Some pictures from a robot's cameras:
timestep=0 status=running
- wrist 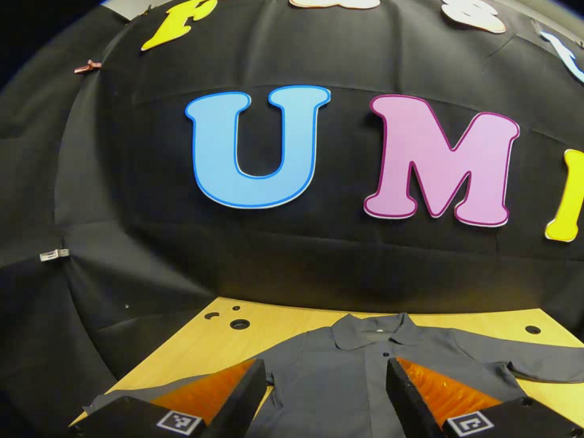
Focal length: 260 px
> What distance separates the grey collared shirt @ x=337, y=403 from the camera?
I'd say 29.8 cm.
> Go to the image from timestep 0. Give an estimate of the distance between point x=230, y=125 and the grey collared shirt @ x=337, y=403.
It comes to 62.7 cm.
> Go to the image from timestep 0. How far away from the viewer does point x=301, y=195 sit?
Depth: 52.4 cm.
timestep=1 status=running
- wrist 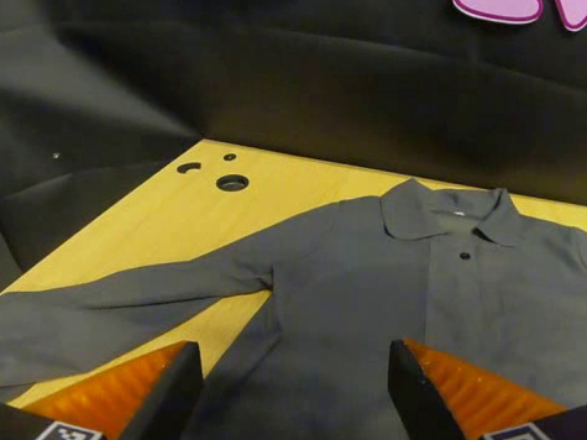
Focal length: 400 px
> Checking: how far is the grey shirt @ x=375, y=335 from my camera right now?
Its depth is about 36.2 cm.
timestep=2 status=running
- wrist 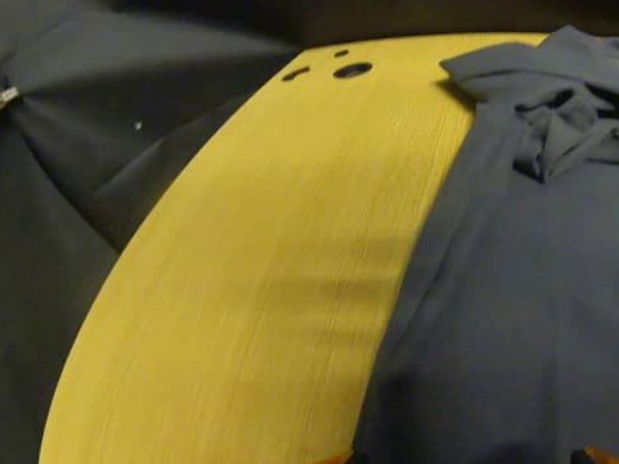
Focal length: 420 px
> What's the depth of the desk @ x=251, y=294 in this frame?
Approximately 28.7 cm.
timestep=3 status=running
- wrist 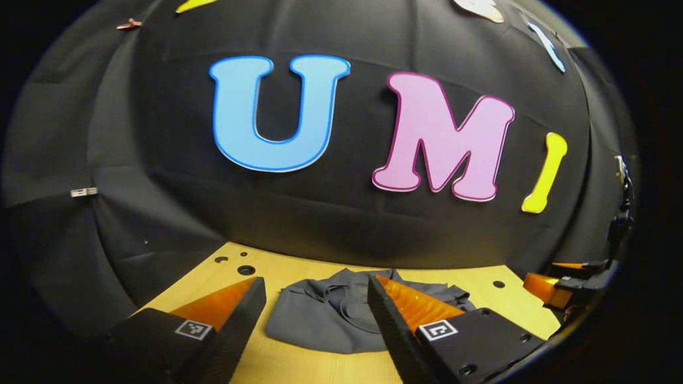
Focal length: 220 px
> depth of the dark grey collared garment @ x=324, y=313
39.6 cm, roughly.
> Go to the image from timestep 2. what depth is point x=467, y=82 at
35.0 cm.
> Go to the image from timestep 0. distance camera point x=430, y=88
The depth is 40.6 cm.
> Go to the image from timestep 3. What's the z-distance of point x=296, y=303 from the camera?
Point x=296, y=303 sits about 41.7 cm away.
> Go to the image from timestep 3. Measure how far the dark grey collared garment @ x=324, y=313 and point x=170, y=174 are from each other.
Roughly 59.7 cm in a straight line.
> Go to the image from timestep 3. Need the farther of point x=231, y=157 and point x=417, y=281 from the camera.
I'd go with point x=417, y=281.
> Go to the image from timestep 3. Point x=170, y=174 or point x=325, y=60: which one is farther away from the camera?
Point x=170, y=174 is further away.
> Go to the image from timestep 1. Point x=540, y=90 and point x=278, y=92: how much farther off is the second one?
About 15.7 cm.
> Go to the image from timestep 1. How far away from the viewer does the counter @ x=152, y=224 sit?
The depth is 54.2 cm.
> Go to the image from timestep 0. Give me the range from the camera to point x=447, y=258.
Depth: 48.9 cm.
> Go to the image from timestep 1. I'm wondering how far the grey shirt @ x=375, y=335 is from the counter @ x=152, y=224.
That's roughly 35.1 cm.
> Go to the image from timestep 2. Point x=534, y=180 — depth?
I'd say 25.6 cm.
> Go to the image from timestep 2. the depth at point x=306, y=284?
Roughly 27.3 cm.
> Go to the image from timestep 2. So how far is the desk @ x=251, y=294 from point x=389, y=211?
Estimated: 11.9 cm.
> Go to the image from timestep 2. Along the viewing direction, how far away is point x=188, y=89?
That's 67.9 cm.
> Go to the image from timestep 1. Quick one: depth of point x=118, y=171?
76.5 cm from the camera.
